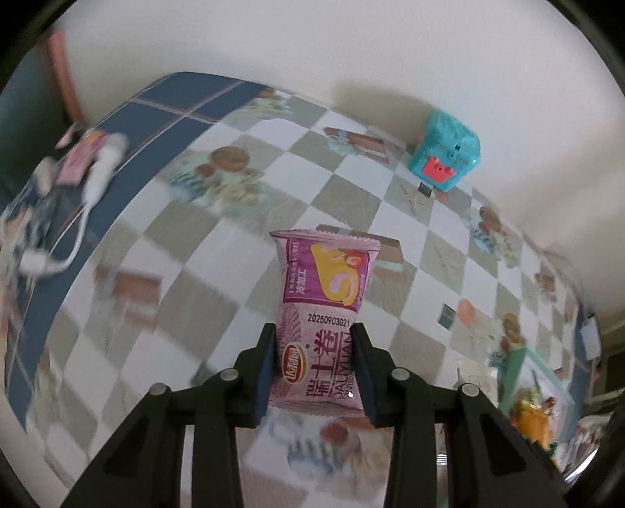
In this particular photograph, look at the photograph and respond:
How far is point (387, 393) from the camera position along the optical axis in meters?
0.07

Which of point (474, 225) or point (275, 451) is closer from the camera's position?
point (275, 451)

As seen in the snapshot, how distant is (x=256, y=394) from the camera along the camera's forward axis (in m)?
0.07

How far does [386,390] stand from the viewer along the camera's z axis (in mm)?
70

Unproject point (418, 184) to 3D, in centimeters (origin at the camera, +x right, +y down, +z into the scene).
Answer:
(15.0, -11.7, 29.6)

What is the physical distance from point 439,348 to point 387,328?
6.6 centimetres

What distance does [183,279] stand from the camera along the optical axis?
19.5cm

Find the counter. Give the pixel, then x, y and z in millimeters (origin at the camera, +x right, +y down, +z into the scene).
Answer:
(195, 250), at (-109, -17, 207)

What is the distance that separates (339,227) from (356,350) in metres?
0.17

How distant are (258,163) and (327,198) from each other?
0.09 meters

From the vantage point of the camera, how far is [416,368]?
20.1 centimetres

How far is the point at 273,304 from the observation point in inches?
7.96

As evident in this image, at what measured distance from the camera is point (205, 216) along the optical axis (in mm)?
221

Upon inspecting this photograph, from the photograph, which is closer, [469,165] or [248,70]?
[469,165]

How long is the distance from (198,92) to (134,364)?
43.4 cm

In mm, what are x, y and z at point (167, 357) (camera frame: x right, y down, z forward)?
(-122, 75, 167)

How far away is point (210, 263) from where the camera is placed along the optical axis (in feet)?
0.67

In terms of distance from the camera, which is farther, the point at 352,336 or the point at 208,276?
the point at 208,276
